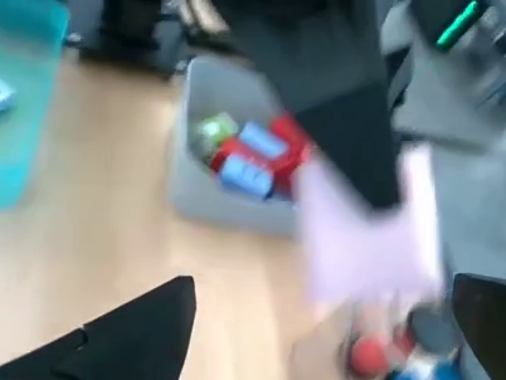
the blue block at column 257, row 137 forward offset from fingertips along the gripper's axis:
0.32 m
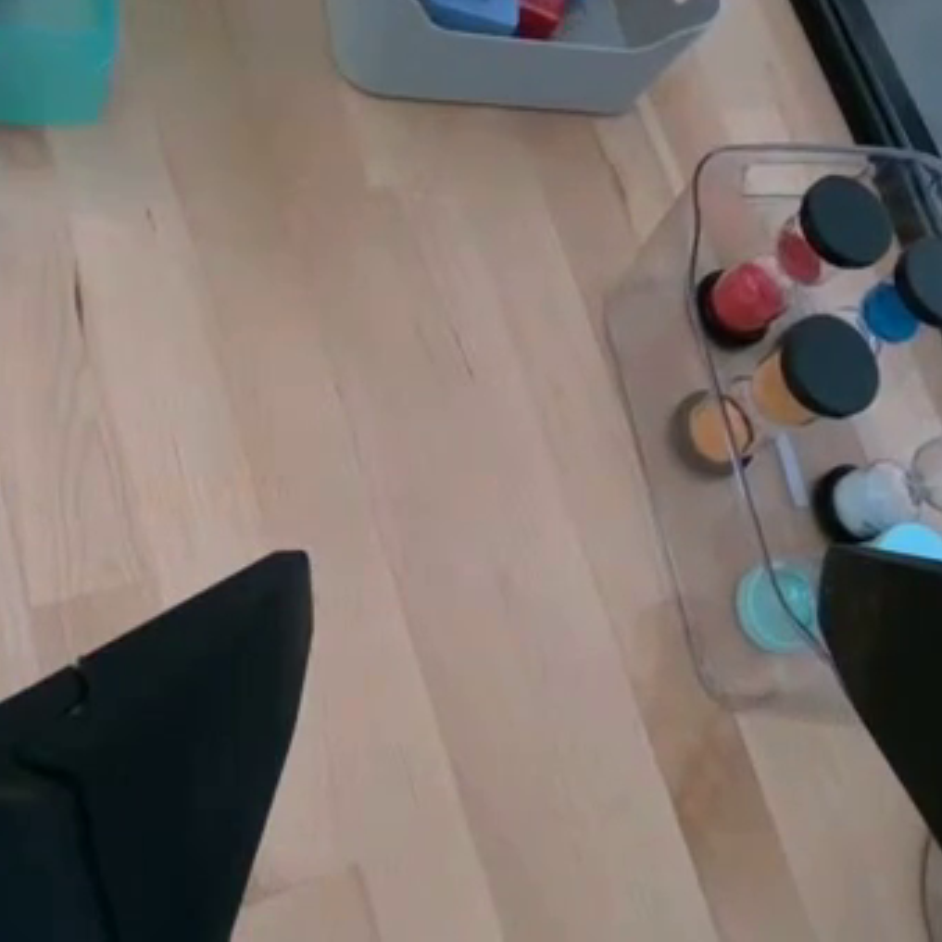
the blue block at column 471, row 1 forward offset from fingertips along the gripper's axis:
0.39 m
